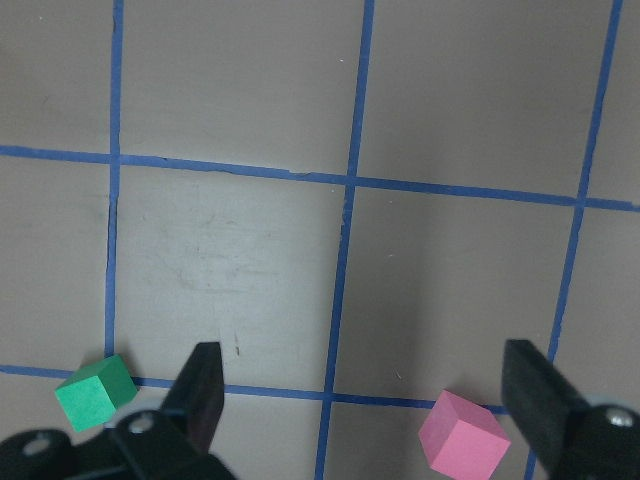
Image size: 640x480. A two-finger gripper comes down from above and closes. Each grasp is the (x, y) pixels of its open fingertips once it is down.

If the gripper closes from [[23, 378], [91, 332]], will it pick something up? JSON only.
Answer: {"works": false, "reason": "misses"}

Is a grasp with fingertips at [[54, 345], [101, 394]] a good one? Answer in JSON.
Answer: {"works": false, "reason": "finger_hits_object"}

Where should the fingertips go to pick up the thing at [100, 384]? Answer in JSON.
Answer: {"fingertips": [[77, 362], [124, 410]]}

